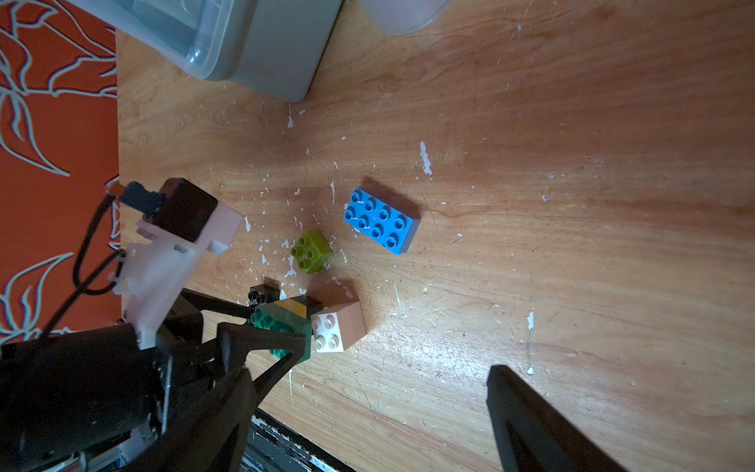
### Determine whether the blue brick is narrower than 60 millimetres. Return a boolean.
True

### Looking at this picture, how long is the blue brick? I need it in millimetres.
At its longest, the blue brick measures roughly 64 millimetres.

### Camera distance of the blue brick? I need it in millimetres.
The blue brick is at a depth of 220 millimetres.

